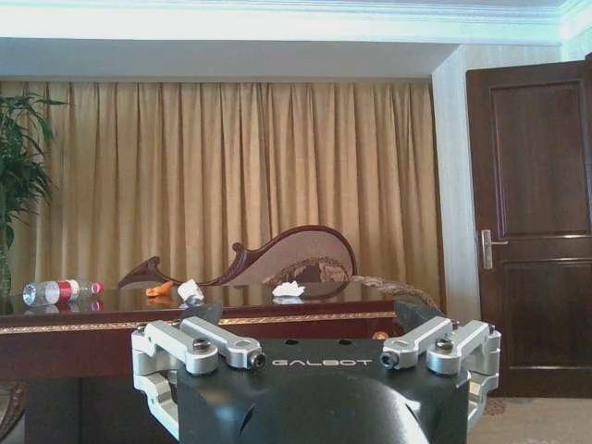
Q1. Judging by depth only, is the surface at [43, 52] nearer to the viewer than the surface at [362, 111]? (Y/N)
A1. Y

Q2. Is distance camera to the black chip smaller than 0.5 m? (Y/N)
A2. Not in view

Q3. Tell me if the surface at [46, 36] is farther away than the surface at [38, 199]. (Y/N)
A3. N

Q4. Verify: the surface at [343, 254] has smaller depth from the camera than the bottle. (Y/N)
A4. N

